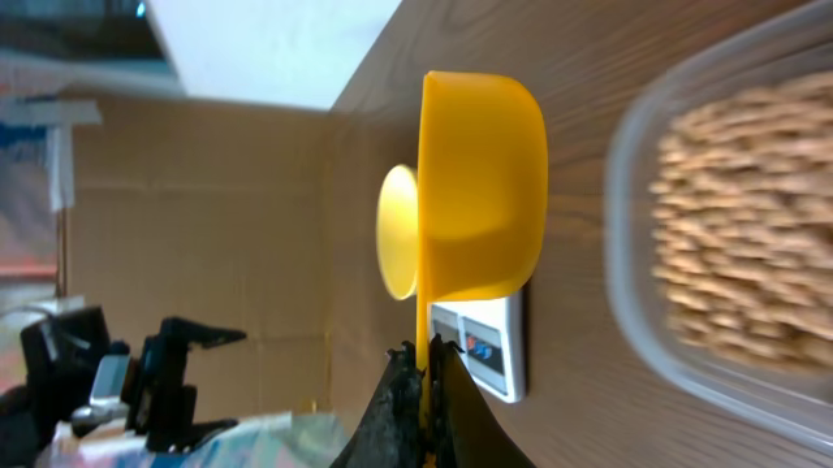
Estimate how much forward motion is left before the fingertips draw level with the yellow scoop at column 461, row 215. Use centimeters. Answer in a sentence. For the fingertips to be even with the yellow scoop at column 461, row 215, the arm must advance 1.4 cm.
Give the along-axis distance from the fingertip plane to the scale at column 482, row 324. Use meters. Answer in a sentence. The approach depth from the fingertips to the scale at column 482, row 324 is about 0.228 m.
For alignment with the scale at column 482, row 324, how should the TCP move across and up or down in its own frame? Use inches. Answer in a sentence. The sideways and vertical offset from the gripper's axis to the scale at column 482, row 324 is 2.3 in right and 6.0 in down.
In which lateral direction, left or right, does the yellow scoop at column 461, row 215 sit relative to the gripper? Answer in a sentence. The yellow scoop at column 461, row 215 lies to the gripper's right.
